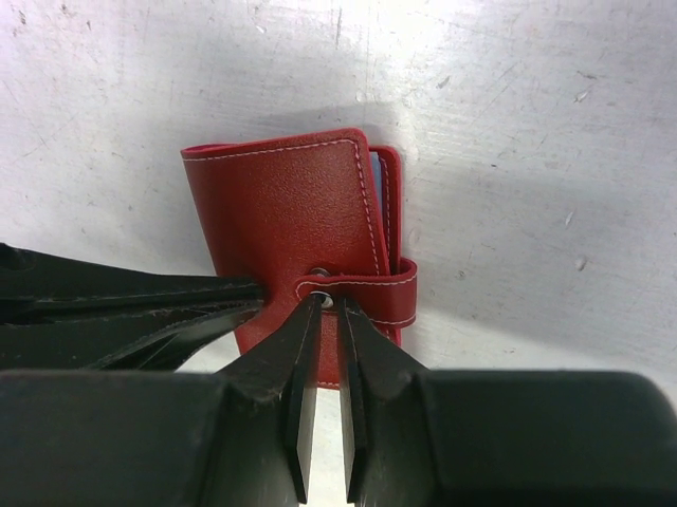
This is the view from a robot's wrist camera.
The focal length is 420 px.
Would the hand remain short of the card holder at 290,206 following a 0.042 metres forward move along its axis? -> no
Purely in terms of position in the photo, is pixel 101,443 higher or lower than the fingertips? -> lower
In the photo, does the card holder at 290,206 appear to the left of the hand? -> yes
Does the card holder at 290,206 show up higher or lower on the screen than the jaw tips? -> higher
